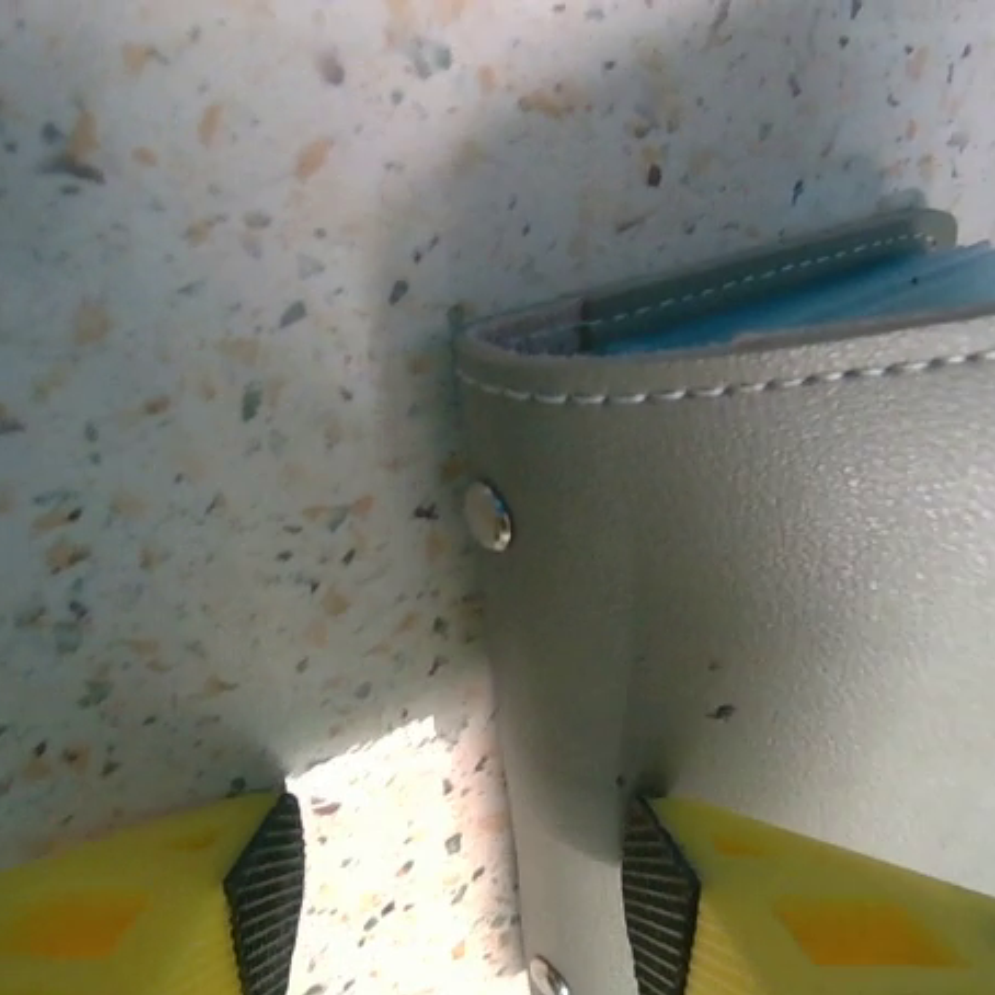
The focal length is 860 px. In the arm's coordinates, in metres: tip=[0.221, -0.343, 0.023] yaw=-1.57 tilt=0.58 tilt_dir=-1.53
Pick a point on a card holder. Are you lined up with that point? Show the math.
Card holder: at (847, 570)
Spot straight below the gripper: (412, 778)
Error right in the image ≈ 0.025 m
Error up in the image ≈ 0.036 m
Image right, in the arm's axes = (cos(yaw), sin(yaw)) = (cos(-1.57), sin(-1.57)) = (0.001, -1.000)
Image up, in the arm's axes = (-sin(yaw), cos(yaw)) = (1.000, 0.001)
Move = error right × image right + error up × image up = 0.025 × (0.001, -1.000) + 0.036 × (1.000, 0.001) = (0.036, -0.025) m
Goal = tip + move = (0.221, -0.343) + (0.036, -0.025) = (0.257, -0.368) m
Length of the move = √(0.036² + (-0.025)²) = 0.044 m
Lined up (within 0.02 m)? 0.044 ≥ 0.02, so no
